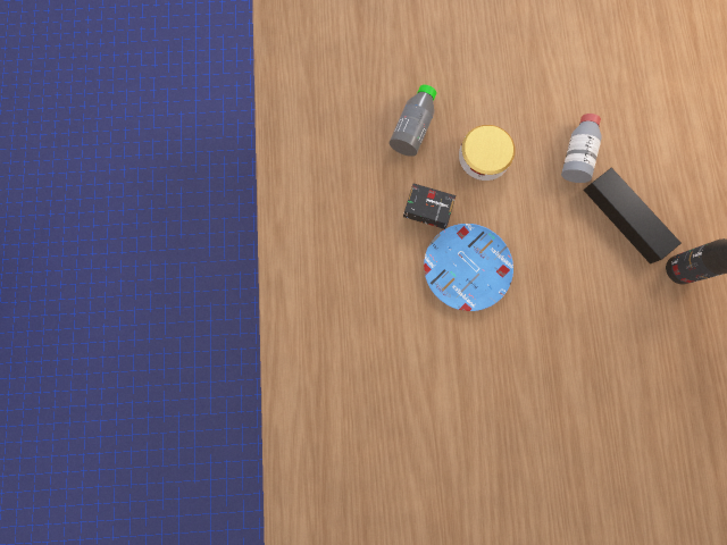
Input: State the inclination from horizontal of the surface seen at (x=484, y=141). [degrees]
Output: about 0 deg
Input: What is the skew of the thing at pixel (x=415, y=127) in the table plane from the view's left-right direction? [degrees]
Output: about 67 deg
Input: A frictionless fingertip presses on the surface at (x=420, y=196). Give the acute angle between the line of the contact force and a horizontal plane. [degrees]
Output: about 90 deg
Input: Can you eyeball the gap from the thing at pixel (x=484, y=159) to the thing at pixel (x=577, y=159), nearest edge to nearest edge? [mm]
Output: about 81 mm
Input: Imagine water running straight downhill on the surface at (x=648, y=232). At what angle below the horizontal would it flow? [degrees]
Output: about 1 deg
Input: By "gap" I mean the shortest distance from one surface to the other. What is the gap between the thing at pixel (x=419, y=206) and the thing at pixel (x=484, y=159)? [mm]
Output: about 51 mm
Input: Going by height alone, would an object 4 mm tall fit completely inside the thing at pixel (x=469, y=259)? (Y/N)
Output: Y
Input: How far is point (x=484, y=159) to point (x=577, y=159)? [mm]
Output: about 143 mm
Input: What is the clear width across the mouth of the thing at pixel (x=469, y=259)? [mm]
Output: about 137 mm
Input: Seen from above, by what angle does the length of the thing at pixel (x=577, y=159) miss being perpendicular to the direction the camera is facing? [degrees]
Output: about 72 deg
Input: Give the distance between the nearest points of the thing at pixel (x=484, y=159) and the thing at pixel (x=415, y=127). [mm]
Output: about 60 mm
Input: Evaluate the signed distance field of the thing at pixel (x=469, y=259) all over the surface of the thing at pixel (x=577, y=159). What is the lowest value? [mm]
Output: about 145 mm
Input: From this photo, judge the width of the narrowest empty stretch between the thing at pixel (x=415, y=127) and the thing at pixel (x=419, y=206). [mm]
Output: about 52 mm
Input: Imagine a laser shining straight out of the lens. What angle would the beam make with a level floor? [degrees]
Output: about 79 deg
